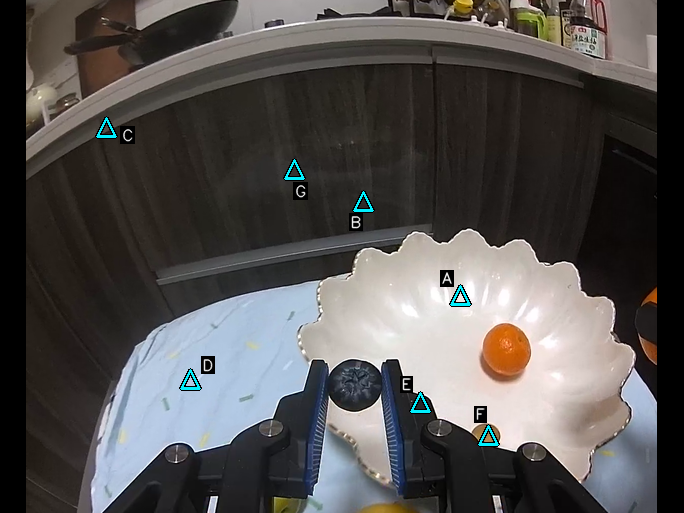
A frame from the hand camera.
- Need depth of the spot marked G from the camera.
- approx. 51.6 centimetres
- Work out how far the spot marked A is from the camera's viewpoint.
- approx. 32.8 centimetres
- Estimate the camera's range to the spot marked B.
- approx. 56.2 centimetres
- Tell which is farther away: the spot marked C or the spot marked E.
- the spot marked C
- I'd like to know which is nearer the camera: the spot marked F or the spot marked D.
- the spot marked F
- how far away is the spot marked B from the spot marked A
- approx. 28.9 centimetres
